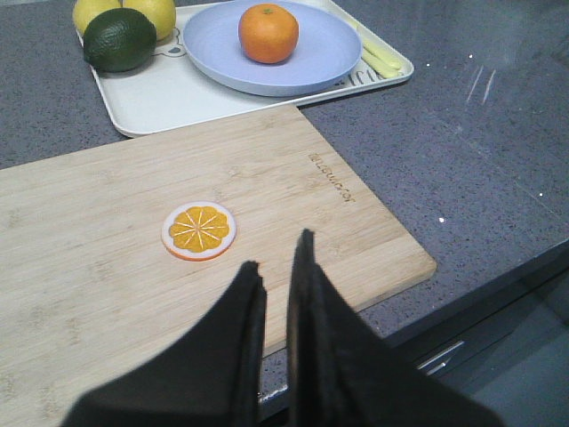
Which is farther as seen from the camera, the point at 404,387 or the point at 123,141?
the point at 123,141

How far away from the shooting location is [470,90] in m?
0.546

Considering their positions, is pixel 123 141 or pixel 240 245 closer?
pixel 240 245

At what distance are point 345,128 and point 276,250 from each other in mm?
189

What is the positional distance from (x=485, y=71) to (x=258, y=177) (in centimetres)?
37.7

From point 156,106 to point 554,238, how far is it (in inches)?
16.03

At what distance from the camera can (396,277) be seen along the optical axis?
1.090ft

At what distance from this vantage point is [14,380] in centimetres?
25.6

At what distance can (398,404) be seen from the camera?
61mm

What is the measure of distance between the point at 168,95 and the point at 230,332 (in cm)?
44.9

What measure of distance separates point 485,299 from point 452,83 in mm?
287

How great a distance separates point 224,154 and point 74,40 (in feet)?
0.997

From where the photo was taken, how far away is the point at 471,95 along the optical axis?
21.14 inches

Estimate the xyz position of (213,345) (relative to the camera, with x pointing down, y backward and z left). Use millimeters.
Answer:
(26, -76, 12)

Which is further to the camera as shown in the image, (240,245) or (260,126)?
(260,126)

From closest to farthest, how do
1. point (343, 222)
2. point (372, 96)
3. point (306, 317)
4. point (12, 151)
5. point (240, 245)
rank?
point (306, 317)
point (240, 245)
point (343, 222)
point (12, 151)
point (372, 96)

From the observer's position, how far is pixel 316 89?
50.0 centimetres

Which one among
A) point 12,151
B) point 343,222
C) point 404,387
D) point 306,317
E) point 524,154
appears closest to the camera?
point 404,387

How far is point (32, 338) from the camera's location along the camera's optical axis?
274mm

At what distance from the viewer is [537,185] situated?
0.425m

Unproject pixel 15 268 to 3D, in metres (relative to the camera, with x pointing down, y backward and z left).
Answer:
(0.052, -0.307, 0.188)

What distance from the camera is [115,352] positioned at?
0.894 feet

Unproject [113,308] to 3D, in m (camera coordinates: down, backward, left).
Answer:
(0.076, -0.293, 0.115)
